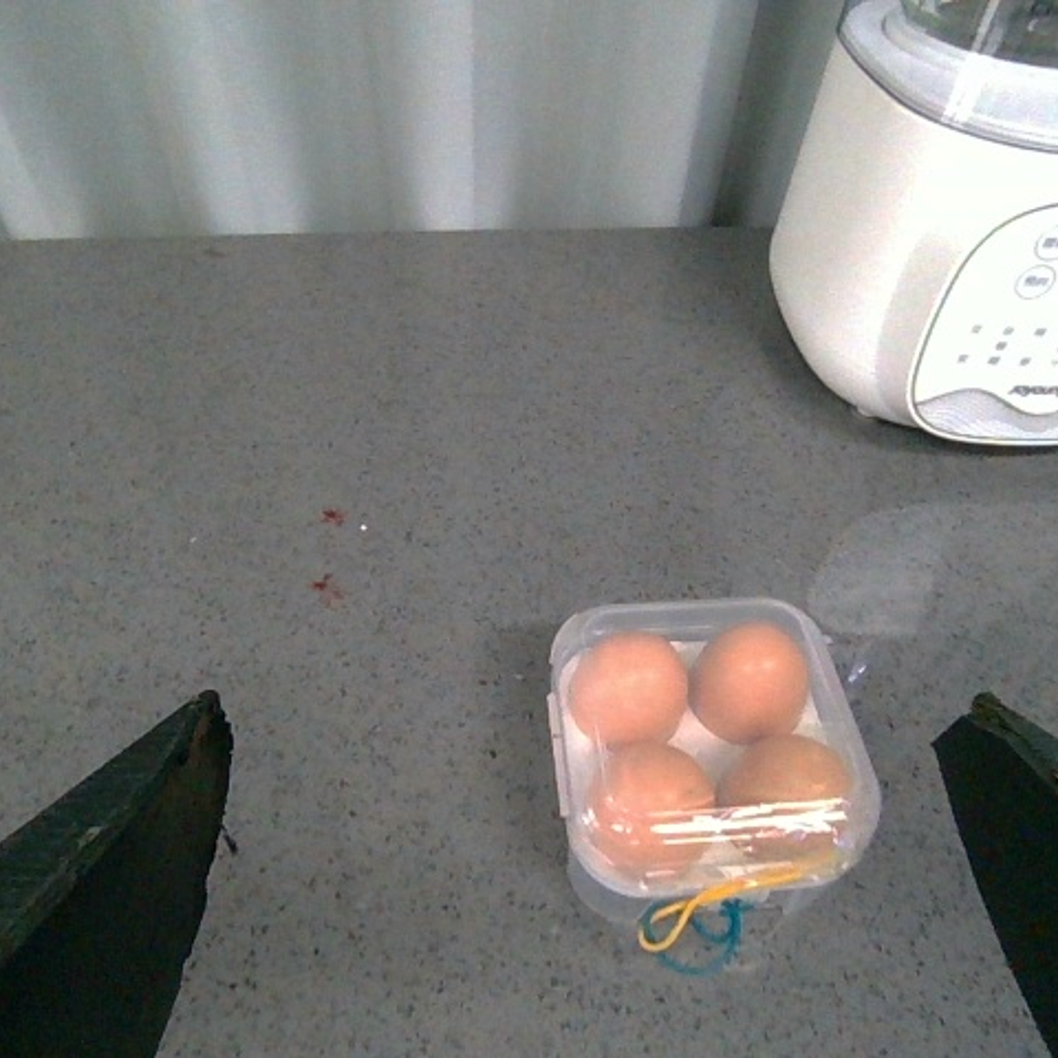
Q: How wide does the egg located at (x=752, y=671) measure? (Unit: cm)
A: Around 4.0 cm across.
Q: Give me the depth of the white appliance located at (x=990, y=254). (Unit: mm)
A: Around 380 mm.
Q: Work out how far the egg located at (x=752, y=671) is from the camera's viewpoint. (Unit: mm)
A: It's roughly 306 mm from the lens.
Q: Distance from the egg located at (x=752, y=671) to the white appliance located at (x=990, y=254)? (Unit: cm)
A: Straight line: 22.4 cm.
